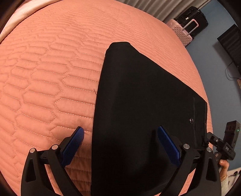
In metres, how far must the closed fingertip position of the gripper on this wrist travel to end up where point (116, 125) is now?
0.016

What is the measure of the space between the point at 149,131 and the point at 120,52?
151mm

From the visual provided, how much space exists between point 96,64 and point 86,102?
80mm

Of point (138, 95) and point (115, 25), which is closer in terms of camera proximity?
point (138, 95)

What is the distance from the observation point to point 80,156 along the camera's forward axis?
0.104 meters

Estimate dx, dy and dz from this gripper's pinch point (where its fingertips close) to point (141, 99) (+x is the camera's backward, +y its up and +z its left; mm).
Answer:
(-13, 36, -32)

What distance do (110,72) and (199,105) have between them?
30.7cm

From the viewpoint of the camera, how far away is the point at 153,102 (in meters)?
0.151

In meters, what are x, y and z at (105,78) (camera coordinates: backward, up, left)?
(-0.141, 0.034, 0.024)

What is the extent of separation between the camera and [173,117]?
0.541 ft

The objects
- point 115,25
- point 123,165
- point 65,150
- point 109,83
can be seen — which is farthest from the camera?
point 115,25

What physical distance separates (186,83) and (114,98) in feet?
1.208

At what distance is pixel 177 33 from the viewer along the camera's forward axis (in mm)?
898

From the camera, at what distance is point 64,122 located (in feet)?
0.369

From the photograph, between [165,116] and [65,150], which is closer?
[65,150]

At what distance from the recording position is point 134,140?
0.115 metres

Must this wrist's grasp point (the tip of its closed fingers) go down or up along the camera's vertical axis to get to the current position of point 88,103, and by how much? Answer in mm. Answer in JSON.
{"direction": "up", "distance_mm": 31}

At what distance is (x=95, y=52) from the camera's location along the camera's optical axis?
175 mm

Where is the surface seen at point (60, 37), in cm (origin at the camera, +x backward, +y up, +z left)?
(-15.1, 15.4, 14.7)

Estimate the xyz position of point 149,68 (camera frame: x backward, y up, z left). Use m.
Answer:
(-0.174, 0.065, -0.058)

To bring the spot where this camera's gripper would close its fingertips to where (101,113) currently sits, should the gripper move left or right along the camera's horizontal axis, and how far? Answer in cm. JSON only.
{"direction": "left", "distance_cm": 2.5}

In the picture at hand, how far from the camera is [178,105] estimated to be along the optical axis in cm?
18.3

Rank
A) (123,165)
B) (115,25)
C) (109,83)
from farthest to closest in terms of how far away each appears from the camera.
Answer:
(115,25), (109,83), (123,165)

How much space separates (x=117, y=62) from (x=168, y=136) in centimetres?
13.7

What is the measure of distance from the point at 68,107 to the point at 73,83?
1.67 inches

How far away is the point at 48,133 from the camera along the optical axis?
0.316 feet

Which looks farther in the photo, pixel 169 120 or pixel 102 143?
pixel 169 120
